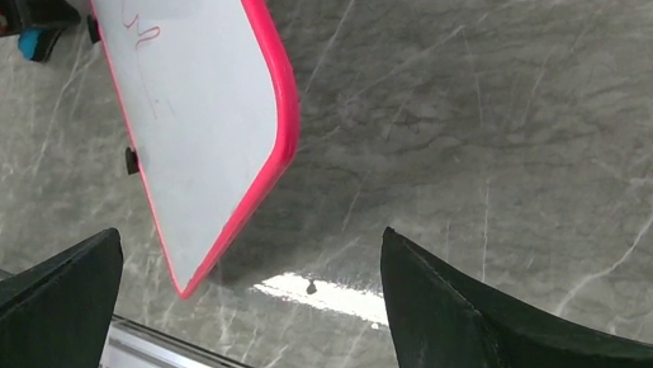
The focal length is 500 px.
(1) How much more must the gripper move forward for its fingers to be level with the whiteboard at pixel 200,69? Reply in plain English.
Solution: For the fingertips to be even with the whiteboard at pixel 200,69, the arm must advance 9.2 centimetres.
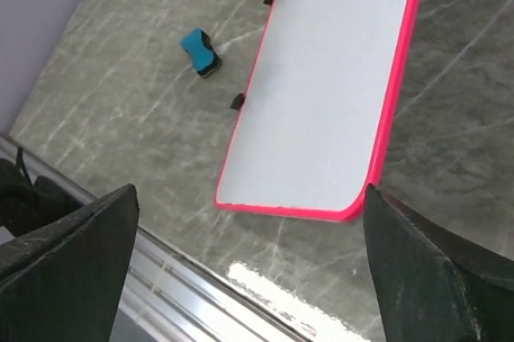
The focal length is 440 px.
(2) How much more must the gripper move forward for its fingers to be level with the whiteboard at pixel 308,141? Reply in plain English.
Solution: For the fingertips to be even with the whiteboard at pixel 308,141, the arm must advance 12.4 centimetres.
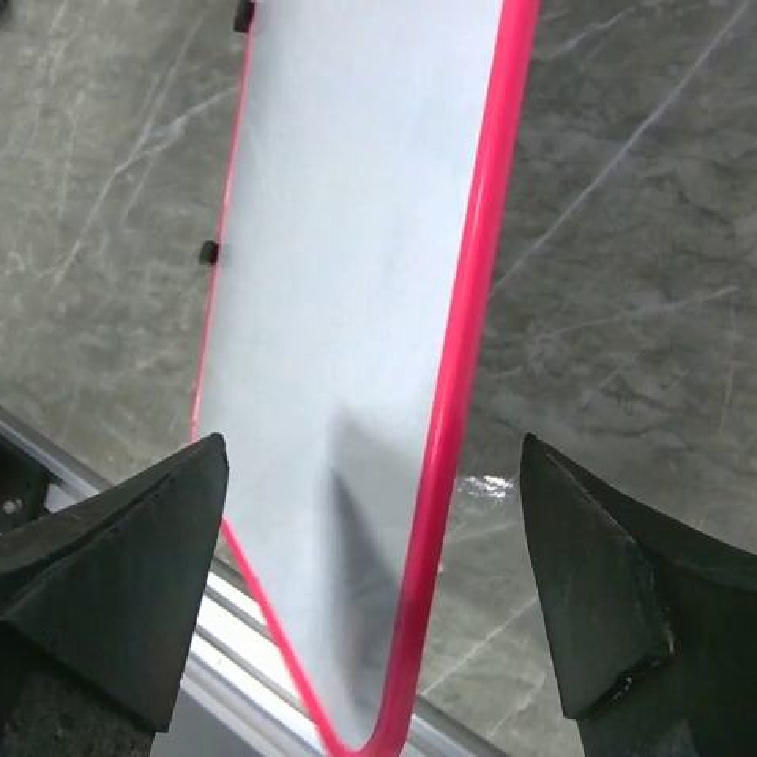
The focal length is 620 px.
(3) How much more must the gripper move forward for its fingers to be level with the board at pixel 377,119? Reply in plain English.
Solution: For the fingertips to be even with the board at pixel 377,119, the arm must advance 8.1 centimetres.
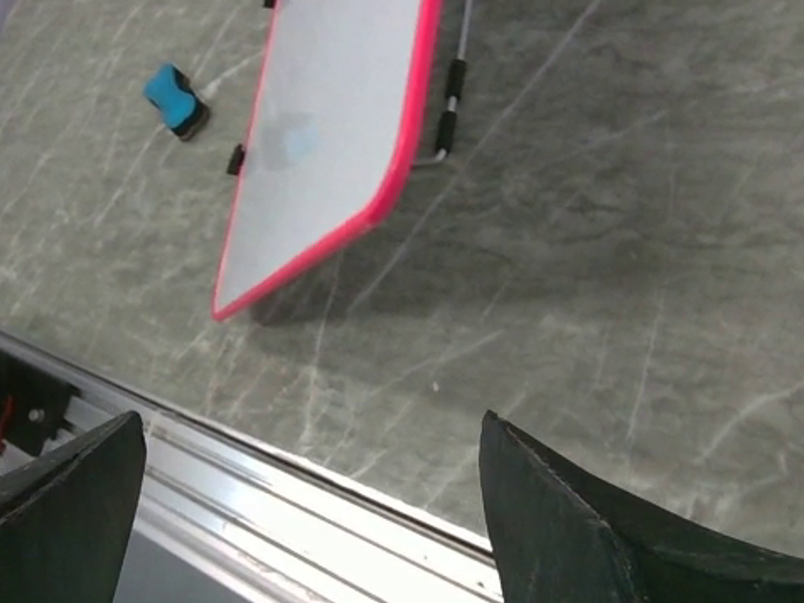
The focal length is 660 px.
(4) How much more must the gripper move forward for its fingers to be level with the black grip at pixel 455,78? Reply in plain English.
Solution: For the fingertips to be even with the black grip at pixel 455,78, the arm must advance 34.5 centimetres.
